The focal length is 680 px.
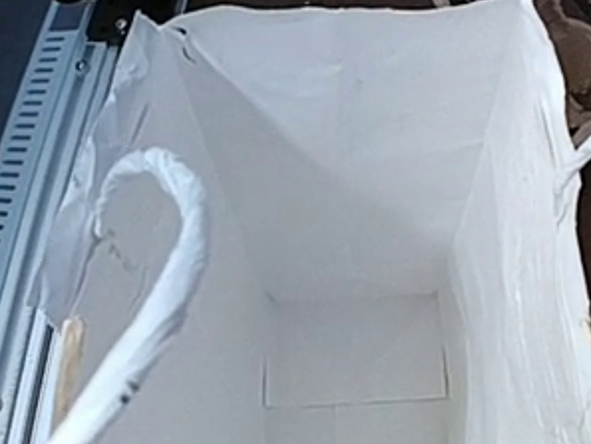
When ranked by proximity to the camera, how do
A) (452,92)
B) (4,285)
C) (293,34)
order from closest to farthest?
1. (293,34)
2. (452,92)
3. (4,285)

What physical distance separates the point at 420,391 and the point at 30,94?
37.5 centimetres

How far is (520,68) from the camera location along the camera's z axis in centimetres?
20.0

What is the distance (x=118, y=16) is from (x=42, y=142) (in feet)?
0.41

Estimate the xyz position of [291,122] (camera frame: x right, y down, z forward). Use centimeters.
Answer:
(-0.1, -3.5, 23.4)

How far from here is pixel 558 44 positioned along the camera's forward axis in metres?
0.46

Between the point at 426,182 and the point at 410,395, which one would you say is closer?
the point at 426,182

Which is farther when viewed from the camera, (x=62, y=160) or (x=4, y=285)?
(x=62, y=160)

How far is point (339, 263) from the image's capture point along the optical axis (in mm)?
366

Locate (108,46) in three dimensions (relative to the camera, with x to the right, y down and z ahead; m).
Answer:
(-0.153, -0.143, 0.527)

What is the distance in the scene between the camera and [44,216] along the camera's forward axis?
465 mm

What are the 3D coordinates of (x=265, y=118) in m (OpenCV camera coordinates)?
(-0.010, -0.036, 0.232)

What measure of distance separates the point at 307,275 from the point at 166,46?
20.5 cm

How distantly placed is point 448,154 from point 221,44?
4.01 inches

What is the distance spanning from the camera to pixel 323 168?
0.26 m

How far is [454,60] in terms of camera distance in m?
0.20

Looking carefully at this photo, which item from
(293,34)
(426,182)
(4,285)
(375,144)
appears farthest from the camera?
(4,285)

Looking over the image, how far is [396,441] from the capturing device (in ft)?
1.27

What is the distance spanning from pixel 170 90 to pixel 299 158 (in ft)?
0.22

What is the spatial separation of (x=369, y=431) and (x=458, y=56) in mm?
257

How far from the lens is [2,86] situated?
0.52 metres

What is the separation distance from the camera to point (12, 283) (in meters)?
0.45

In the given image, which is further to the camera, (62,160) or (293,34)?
(62,160)
